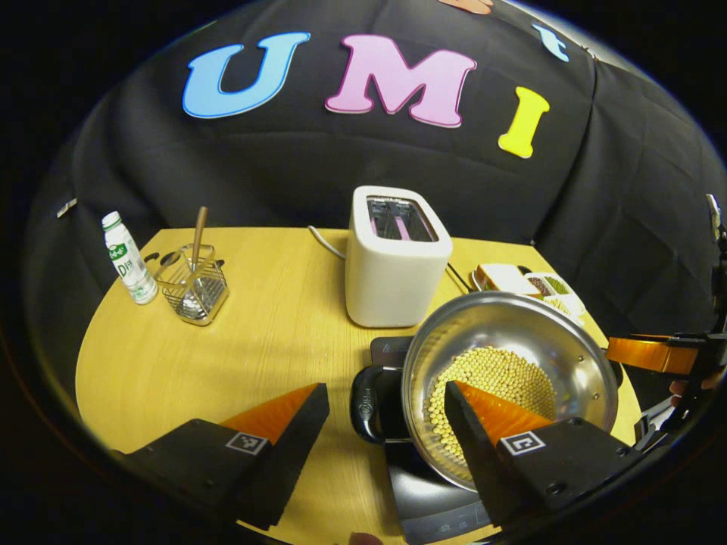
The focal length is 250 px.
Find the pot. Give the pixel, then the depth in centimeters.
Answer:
(507, 378), 23.6 centimeters

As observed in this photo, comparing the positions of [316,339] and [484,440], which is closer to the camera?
[484,440]

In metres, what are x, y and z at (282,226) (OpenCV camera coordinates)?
(-0.252, -0.160, 0.719)

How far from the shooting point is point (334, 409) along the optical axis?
255 millimetres

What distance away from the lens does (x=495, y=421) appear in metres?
0.081

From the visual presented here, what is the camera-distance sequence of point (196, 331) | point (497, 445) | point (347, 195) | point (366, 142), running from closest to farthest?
point (497, 445) → point (196, 331) → point (366, 142) → point (347, 195)

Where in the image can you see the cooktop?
[432,499]

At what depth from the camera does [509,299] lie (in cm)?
26.1

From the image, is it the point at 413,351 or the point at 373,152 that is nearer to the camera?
the point at 413,351

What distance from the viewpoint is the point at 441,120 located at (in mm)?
514

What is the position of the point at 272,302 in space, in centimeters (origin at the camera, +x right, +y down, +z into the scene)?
(-15.5, 5.6, 39.2)

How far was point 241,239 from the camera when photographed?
1.766 ft

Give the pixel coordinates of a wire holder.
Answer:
(193,287)

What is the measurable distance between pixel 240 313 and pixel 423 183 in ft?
1.989

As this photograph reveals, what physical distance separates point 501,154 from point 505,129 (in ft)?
0.329

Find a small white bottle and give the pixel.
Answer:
(128, 259)

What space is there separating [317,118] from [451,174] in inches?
16.63

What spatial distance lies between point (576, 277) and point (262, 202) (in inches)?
47.33

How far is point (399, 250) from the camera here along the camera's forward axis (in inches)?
10.63

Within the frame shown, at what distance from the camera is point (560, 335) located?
235mm

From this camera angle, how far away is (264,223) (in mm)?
699

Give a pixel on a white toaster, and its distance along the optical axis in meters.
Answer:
(394, 257), 0.273 meters
